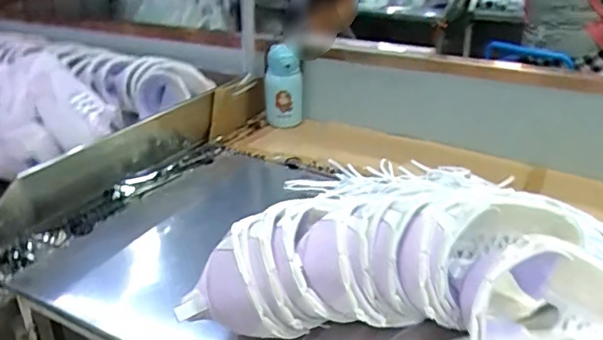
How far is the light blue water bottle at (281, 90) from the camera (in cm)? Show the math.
Opposite edges: (283, 42), (283, 128)
Physical size ≈ 19.5 cm
Apparent size = 128 - 42 = 86 px
Focal length ≈ 530 px
Distance = focal length × physical size / apparent size = 530 × 19.5 / 86 = 120.2 cm
